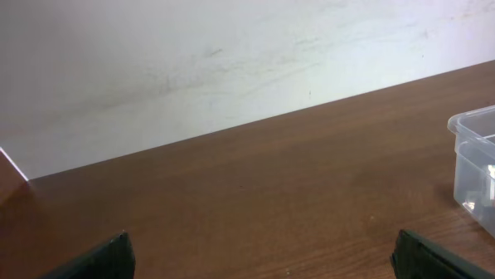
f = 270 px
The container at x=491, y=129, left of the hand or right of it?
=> Right
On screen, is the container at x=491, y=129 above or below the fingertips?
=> Above
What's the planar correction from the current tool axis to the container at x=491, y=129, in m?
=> 0.234 m right / 0.030 m down
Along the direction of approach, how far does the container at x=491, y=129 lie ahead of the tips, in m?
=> About 0.187 m
